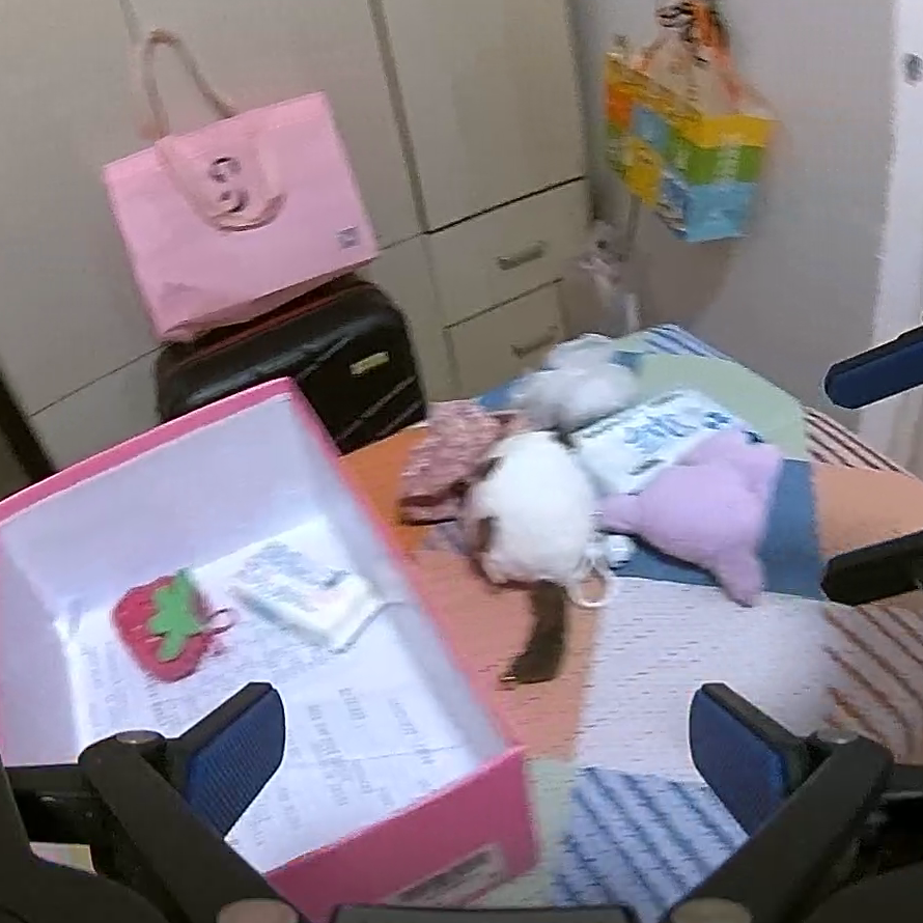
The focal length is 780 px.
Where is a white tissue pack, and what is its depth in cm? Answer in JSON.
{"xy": [315, 596], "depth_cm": 42.9}
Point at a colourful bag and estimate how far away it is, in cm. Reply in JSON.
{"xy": [689, 156], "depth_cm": 92.1}
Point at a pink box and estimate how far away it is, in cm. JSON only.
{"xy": [414, 845], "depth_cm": 25.1}
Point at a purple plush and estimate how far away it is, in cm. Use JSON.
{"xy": [720, 513], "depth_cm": 42.1}
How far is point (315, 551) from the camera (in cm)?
48.3
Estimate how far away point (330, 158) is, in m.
0.959
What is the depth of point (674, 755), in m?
0.353
